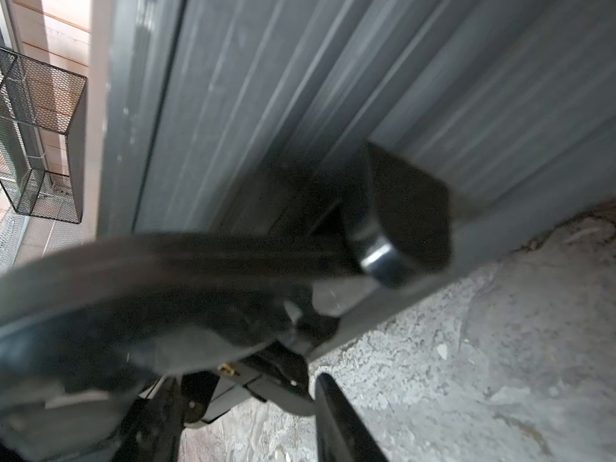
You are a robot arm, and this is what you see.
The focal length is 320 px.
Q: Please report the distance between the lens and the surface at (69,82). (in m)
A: Approximately 0.432 m
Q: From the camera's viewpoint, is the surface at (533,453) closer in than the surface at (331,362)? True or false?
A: True
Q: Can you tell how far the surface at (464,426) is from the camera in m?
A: Approximately 0.145 m
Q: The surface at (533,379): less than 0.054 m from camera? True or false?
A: False
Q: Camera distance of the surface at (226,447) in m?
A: Approximately 0.351 m
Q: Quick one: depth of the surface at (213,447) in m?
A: Approximately 0.383 m
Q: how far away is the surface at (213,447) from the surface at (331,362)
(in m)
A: Approximately 0.266 m
